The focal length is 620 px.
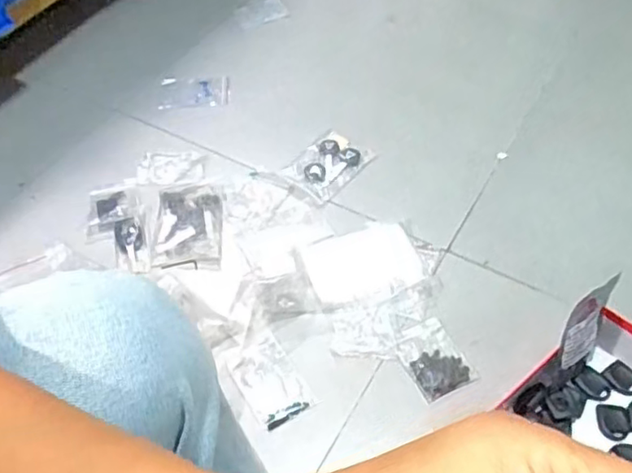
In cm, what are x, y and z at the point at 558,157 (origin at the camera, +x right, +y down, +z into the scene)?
(36.7, -12.0, 93.9)

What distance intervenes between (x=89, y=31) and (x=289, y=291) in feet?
2.32

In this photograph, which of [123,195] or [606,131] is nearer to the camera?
[123,195]

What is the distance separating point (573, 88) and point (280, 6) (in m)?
0.56

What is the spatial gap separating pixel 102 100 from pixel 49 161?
0.469 ft

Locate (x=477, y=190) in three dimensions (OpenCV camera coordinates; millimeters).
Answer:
(232, -66, 890)

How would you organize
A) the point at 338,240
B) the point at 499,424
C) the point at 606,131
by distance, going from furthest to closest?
1. the point at 606,131
2. the point at 338,240
3. the point at 499,424

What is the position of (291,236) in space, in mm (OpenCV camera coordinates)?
(-33, 1, 828)

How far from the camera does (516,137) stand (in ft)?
3.12

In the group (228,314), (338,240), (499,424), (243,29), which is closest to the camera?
(499,424)

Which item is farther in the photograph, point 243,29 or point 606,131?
point 243,29

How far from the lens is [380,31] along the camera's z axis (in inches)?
46.31

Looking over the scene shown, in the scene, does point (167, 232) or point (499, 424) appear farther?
point (167, 232)

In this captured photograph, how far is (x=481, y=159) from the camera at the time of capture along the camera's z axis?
0.92 m

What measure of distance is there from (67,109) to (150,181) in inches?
9.65

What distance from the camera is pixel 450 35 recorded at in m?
1.13

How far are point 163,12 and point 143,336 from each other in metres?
1.02

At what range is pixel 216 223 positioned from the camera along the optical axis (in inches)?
33.49

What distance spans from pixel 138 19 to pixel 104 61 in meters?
0.12

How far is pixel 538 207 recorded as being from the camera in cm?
89.4

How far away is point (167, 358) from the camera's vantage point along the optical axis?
0.25 m

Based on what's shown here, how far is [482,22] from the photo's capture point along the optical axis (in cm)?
114.6

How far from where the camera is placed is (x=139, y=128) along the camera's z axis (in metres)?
1.00
